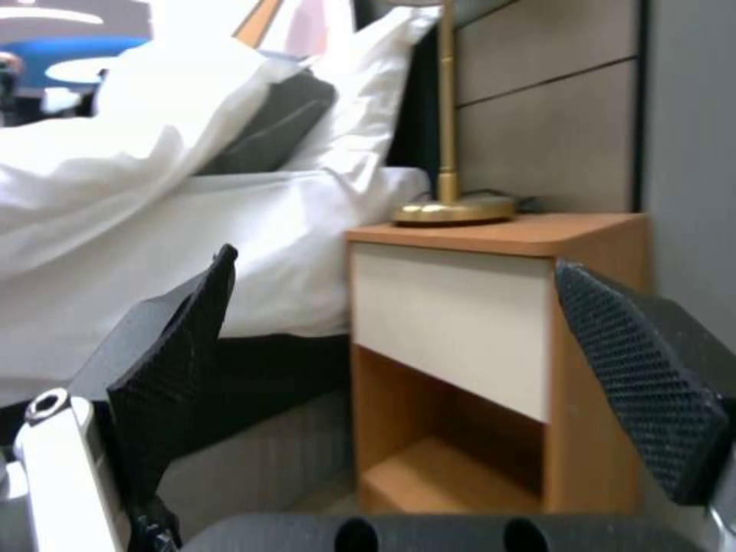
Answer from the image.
Operator: Quick one: depth of the spot at (267, 237) in inches? Reply in plain English.
Robot: The photo places the spot at (267, 237) at a depth of 24.9 in.
Operator: Depth estimate for the spot at (149, 250), please. I need it in inches. Reply in plain English.
Robot: The range from the camera to the spot at (149, 250) is 21.0 in.
Operator: What's the distance to the spot at (205, 86) from the camera position in inches? Reply in plain English.
Robot: Along the camera's viewing axis, the spot at (205, 86) is 23.6 in out.
Operator: I want to know how far the spot at (214, 99) is from the camera. I need it in inches. Reply in plain English.
Robot: The range from the camera to the spot at (214, 99) is 23.5 in.
